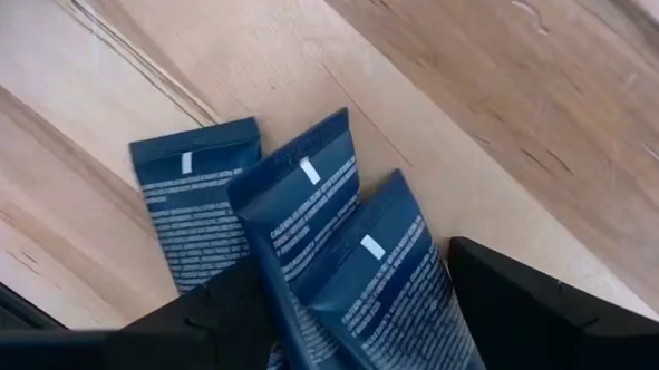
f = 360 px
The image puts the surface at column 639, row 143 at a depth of 8.6 centimetres.
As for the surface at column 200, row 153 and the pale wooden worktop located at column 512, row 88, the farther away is the surface at column 200, row 153.
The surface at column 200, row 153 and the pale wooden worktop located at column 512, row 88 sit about 8.7 centimetres from each other.
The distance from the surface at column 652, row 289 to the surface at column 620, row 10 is 7.8 centimetres.
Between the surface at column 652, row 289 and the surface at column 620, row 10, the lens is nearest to the surface at column 620, row 10.
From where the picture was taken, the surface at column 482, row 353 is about 8.7 centimetres away.
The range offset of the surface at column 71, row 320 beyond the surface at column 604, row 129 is 7.8 centimetres.
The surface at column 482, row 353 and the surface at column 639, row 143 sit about 6.5 centimetres from each other.
